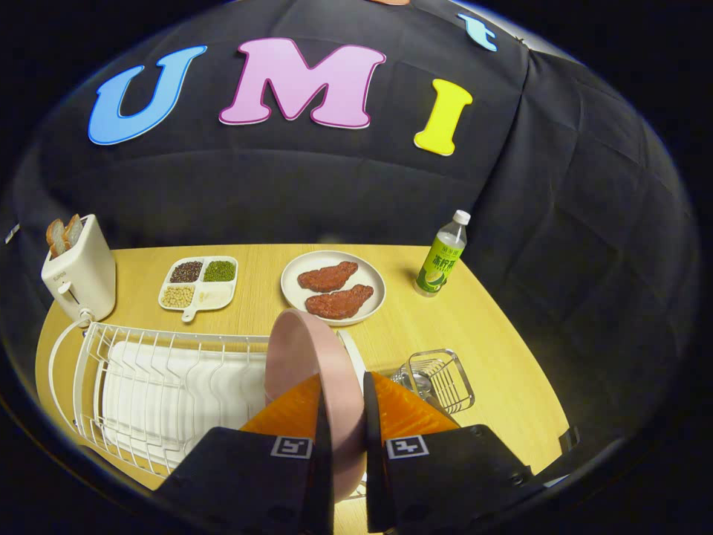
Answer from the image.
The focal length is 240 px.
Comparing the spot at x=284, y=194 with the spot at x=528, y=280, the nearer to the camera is the spot at x=284, y=194.
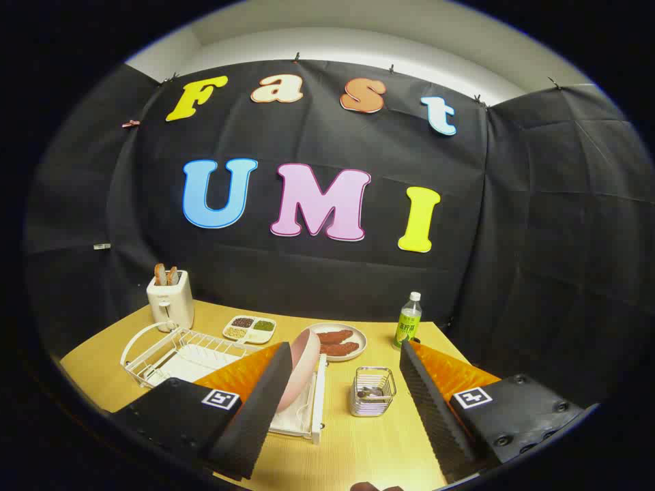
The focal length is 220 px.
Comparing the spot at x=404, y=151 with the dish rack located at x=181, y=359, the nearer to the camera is the dish rack located at x=181, y=359.
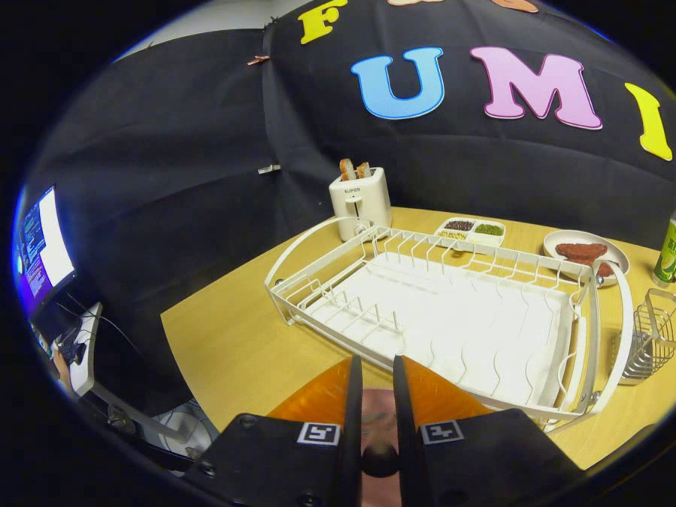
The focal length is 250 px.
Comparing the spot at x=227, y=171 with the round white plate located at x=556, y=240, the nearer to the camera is the round white plate located at x=556, y=240.
